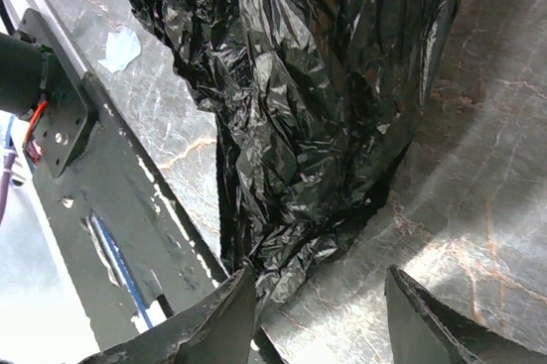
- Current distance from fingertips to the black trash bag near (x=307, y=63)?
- 71 mm
